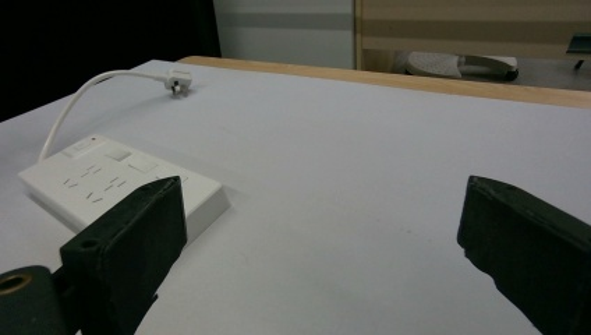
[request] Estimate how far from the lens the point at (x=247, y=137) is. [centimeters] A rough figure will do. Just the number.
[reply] 35
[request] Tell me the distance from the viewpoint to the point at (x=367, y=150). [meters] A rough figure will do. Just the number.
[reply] 0.30
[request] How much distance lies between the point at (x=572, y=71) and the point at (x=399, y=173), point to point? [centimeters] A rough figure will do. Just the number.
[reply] 192
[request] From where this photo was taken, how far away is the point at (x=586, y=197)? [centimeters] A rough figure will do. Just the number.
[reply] 22
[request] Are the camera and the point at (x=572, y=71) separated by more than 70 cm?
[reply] Yes.
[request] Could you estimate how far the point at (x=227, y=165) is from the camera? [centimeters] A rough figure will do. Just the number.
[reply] 31
